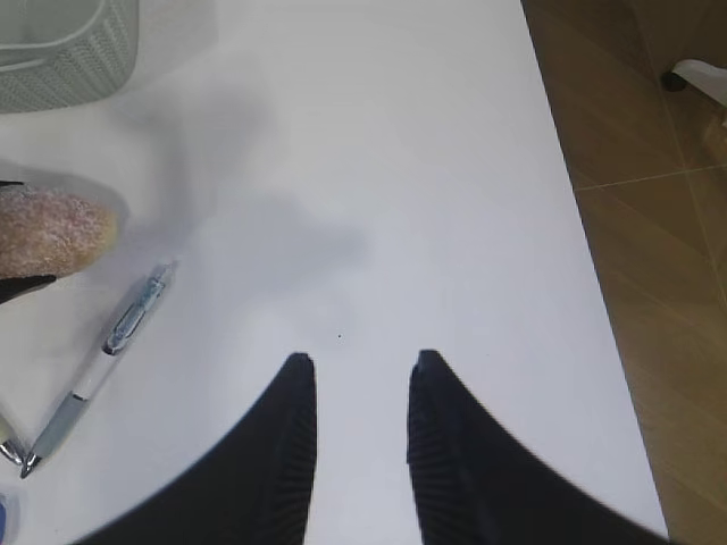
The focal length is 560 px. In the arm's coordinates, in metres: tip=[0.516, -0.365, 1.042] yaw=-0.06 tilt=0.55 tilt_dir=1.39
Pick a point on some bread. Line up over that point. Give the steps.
Bread: pixel (53, 232)
Where the gripper would land: (325, 331)
Error right in the image ≈ -0.156 m
Error up in the image ≈ 0.061 m
Image right, in the arm's axes = (cos(yaw), sin(yaw)) = (cos(-0.06), sin(-0.06)) = (0.998, -0.060)
Image up, in the arm's axes = (-sin(yaw), cos(yaw)) = (0.060, 0.998)
Move = error right × image right + error up × image up = -0.156 × (0.998, -0.060) + 0.061 × (0.060, 0.998) = (-0.152, 0.070) m
Target = tip + move = (0.516, -0.365) + (-0.152, 0.070) = (0.364, -0.295) m
Distance to move = √((-0.152)² + 0.070²) = 0.167 m
Lined up to begin with (within 0.02 m)? 0.167 ≥ 0.02, so no
